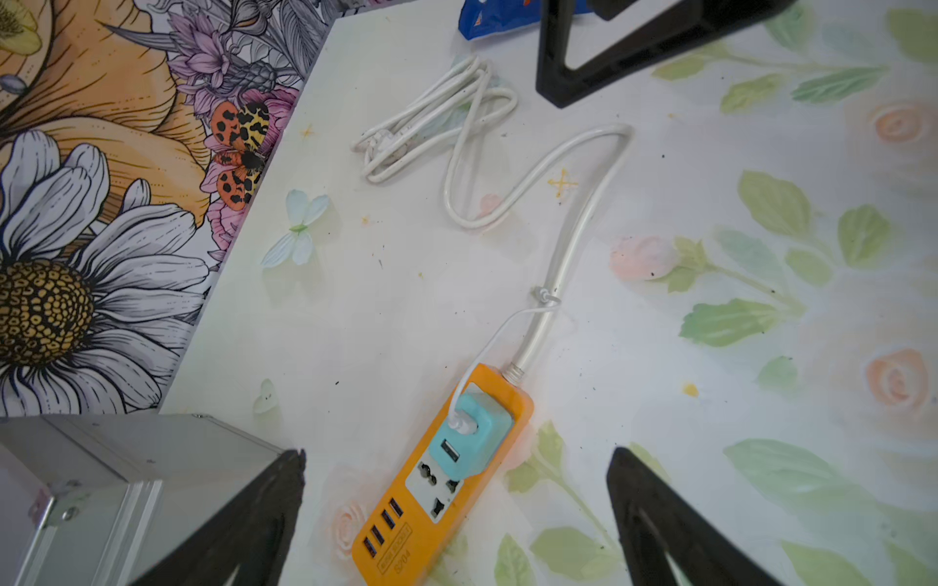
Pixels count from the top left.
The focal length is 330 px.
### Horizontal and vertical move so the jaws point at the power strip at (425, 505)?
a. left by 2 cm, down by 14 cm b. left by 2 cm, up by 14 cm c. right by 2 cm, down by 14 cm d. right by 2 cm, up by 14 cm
a

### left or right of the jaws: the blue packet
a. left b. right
b

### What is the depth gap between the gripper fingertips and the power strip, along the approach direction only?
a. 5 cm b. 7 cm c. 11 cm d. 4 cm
b

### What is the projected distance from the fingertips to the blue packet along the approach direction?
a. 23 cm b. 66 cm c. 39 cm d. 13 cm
c

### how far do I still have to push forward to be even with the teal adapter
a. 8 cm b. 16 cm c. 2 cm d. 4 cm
a

